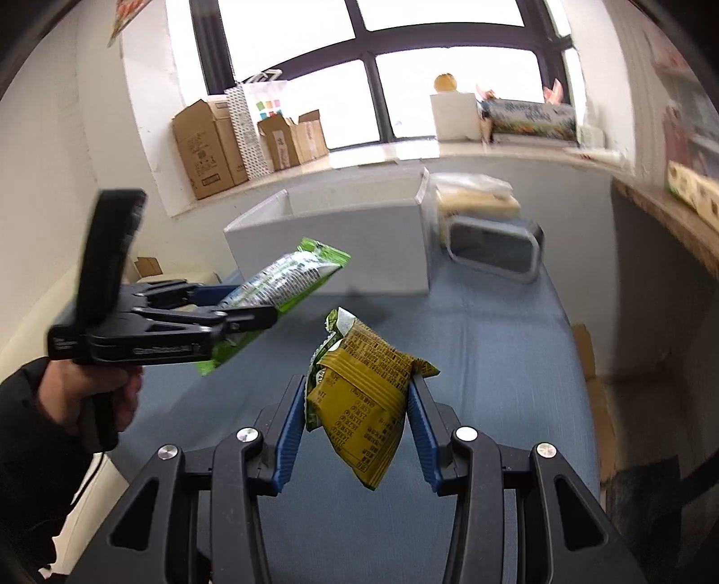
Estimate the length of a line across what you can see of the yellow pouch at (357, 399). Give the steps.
Actual size ≈ 4.5 cm
Edge pixels: (309, 373), (403, 424)
Apparent size = √((403 − 309)² + (424 − 373)²) = 107 px
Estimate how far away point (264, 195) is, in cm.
67.1
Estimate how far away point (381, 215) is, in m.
0.291
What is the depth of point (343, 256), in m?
0.230
